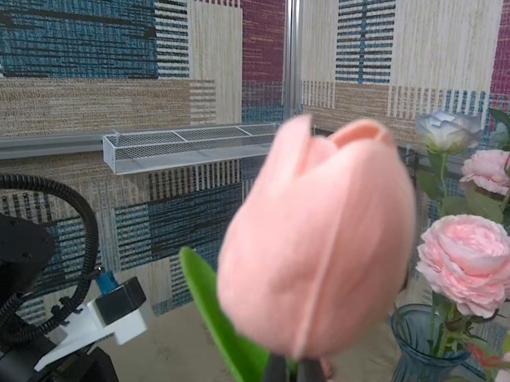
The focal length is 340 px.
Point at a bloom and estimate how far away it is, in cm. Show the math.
Location: (470, 265)
Edge pixels: (439, 292), (503, 228)
Apparent span = sqrt((503 - 439)**2 + (292 - 228)**2) = 91 px
True span ~ 7.1 cm
Distance = focal length * true span / apparent span = 340 * 7.1 / 91 = 26.5 cm
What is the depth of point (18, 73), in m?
0.57
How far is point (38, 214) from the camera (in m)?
0.64
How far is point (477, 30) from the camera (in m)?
0.58
